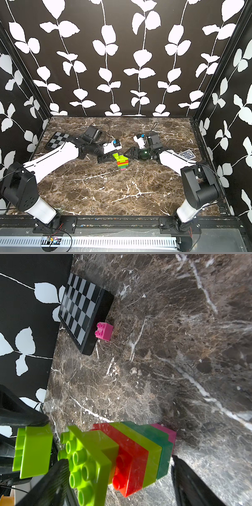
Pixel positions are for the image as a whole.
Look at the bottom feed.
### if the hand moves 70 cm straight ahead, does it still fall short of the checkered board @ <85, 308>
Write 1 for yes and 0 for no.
0

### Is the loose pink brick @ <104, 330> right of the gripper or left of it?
left

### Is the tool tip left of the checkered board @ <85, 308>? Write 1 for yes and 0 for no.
0

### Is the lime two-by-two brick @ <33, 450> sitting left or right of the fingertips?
left

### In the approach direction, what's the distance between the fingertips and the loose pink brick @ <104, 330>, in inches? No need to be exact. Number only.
10

